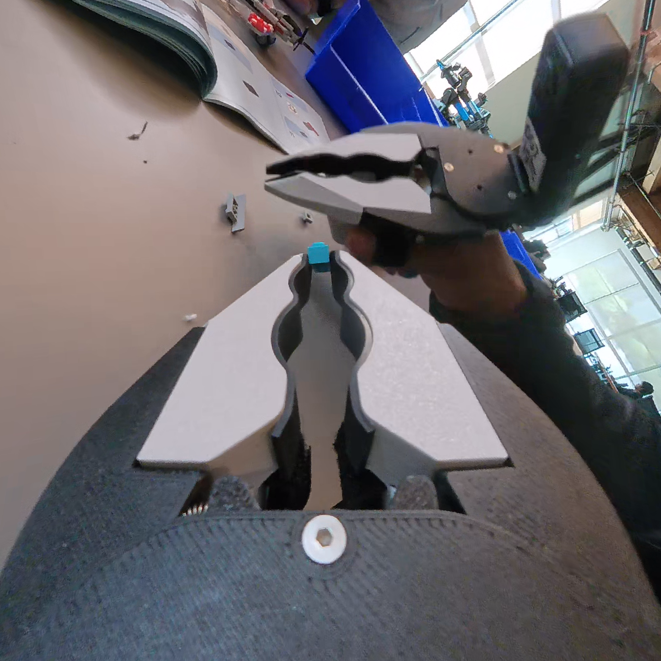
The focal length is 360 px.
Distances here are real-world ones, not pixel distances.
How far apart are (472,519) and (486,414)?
22 mm

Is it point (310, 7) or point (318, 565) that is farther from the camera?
point (310, 7)

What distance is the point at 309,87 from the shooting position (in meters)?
0.456

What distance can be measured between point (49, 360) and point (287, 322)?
8.1 cm

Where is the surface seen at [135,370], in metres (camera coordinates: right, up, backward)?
(-0.073, -0.014, -0.137)

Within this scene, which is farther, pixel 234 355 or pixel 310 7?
pixel 310 7

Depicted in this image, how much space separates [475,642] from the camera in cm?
4.6

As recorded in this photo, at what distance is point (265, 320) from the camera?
97 millimetres

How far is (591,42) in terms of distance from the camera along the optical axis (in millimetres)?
145

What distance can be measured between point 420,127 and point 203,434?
0.245 metres

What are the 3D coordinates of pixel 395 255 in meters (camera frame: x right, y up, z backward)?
(0.042, 0.050, -0.236)

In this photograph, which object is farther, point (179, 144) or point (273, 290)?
point (179, 144)

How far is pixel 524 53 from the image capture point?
3.592 metres

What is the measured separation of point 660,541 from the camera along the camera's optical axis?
30.7cm

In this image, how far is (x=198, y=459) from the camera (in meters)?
0.067

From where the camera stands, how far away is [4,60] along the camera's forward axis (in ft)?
0.456

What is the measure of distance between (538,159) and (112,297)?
0.736 feet
